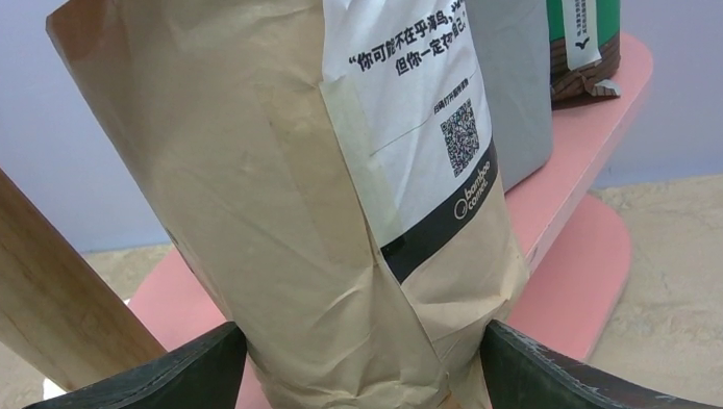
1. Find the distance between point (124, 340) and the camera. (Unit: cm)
14.6 cm
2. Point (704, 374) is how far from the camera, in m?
0.308 m
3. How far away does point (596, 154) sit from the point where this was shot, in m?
0.225 m
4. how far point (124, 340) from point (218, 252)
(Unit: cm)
7.1 cm
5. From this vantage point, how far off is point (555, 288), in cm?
36.8 cm
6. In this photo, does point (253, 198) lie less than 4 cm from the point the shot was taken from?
no
